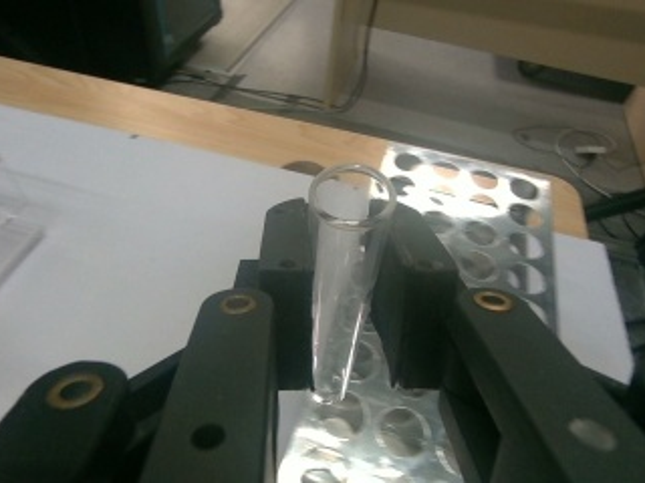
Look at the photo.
So how far away from us is the spot at pixel <589, 260> in this picture? -> approx. 339 millimetres
At what distance from the camera does the spot at pixel <585, 284> appear? -> approx. 323 millimetres
What distance separates the spot at pixel <357, 403> from the camera? -> approx. 174 millimetres
